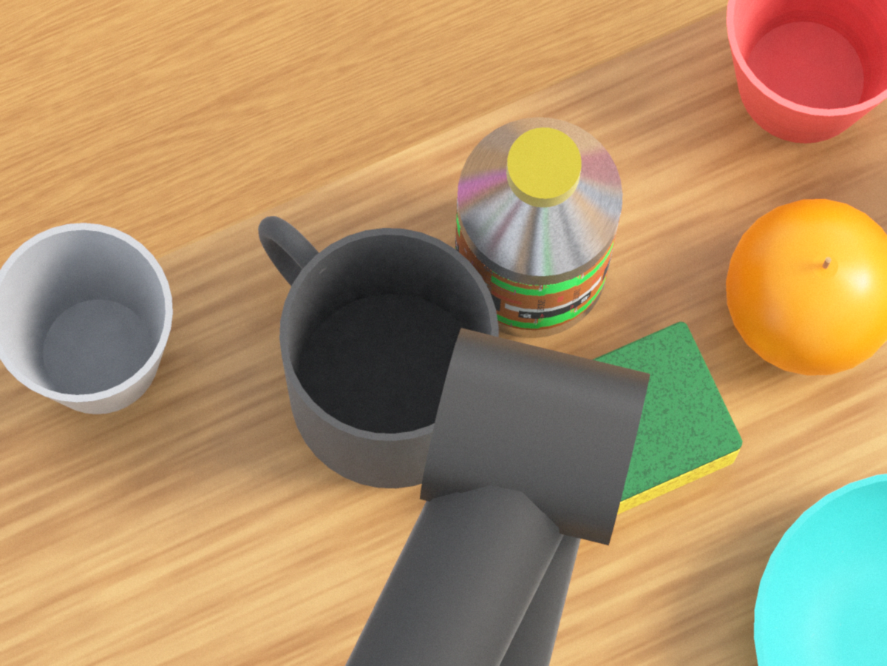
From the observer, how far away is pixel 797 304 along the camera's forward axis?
1.335 meters

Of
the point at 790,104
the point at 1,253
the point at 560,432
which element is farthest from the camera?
the point at 1,253

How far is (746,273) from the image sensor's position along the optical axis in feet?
4.428

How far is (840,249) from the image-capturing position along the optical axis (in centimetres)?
133.8

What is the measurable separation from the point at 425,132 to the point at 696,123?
0.842 metres

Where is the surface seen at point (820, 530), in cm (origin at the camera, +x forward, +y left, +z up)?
(135.7, -16.4, -8.6)

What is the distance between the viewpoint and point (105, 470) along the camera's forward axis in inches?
54.51

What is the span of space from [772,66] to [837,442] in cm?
17.7

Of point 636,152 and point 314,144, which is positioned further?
point 314,144

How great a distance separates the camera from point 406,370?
139.2 centimetres

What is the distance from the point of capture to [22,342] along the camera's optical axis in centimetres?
136.0

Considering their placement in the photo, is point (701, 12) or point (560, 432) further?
point (701, 12)

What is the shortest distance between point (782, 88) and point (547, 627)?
1.479ft

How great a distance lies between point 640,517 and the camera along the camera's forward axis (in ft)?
4.532

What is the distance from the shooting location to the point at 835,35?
143.2cm

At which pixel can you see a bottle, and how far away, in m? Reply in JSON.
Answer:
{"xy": [539, 222], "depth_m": 1.277}

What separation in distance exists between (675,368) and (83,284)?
0.264m

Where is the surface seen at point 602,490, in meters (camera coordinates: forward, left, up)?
(0.975, -0.050, -0.049)
